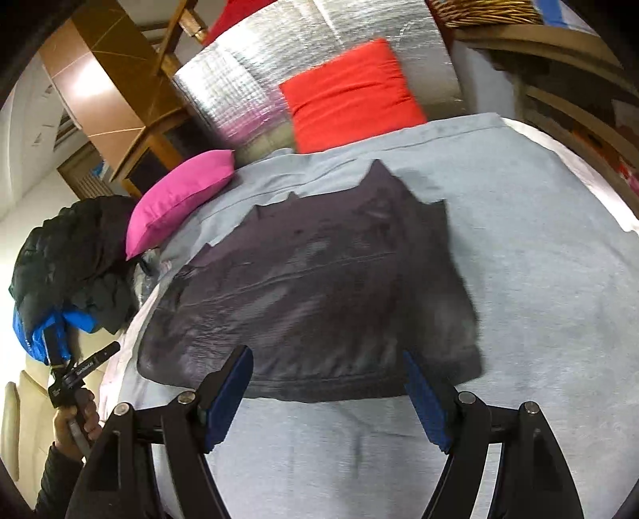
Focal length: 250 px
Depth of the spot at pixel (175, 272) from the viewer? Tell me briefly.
Estimated at 64.3 centimeters.
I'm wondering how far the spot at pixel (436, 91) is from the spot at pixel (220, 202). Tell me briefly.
About 77.4 centimeters.
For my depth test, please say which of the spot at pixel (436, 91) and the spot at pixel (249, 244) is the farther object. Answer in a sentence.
The more distant is the spot at pixel (436, 91).
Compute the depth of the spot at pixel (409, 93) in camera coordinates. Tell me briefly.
Around 56.9 centimeters.
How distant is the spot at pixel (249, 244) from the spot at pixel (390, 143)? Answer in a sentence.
I get 38.7 centimeters.
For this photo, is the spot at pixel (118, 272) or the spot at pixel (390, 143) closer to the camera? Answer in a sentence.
It looks like the spot at pixel (390, 143) is nearer.
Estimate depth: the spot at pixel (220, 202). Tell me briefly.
Around 59.1 centimeters.
